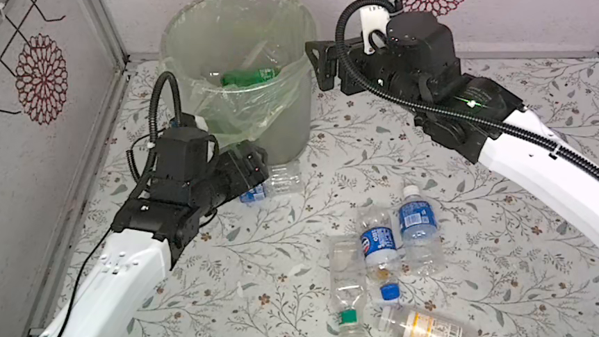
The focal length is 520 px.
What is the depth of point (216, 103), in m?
0.802
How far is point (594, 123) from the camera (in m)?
1.113
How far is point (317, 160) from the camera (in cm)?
105.5
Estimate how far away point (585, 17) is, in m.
1.208
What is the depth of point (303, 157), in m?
1.057
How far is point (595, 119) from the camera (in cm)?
112.2
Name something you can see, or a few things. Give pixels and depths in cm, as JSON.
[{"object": "clear bottle green cap", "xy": [344, 255], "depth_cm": 91.4}, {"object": "Pocari bottle blue cap", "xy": [377, 233], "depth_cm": 88.8}, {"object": "Pocari bottle white cap", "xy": [419, 236], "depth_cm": 87.8}]
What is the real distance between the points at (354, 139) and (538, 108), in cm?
41.9
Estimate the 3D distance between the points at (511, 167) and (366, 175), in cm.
52.7
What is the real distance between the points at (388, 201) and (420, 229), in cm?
11.2
